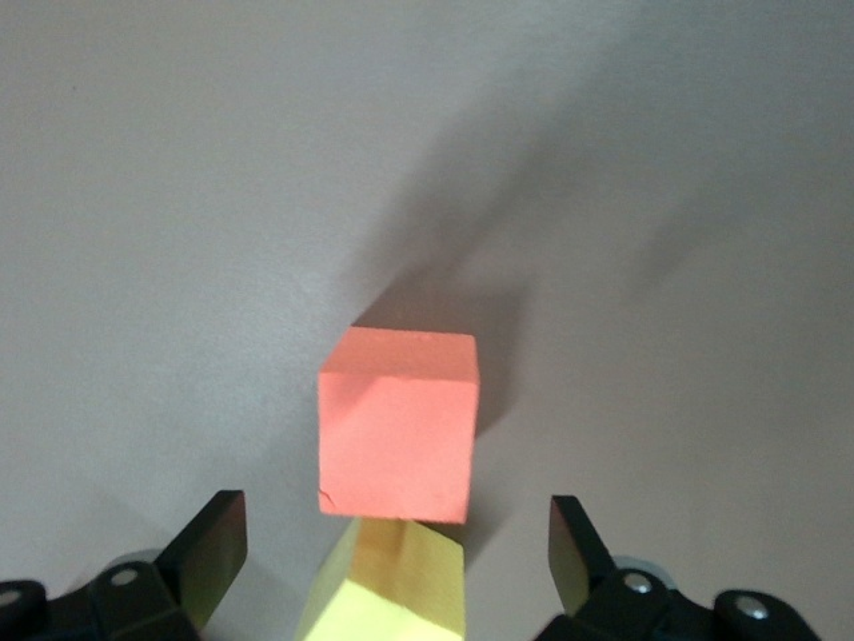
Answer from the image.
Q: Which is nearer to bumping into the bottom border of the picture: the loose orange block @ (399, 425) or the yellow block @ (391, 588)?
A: the yellow block
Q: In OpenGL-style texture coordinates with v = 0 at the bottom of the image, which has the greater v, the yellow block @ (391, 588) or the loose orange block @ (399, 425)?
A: the loose orange block
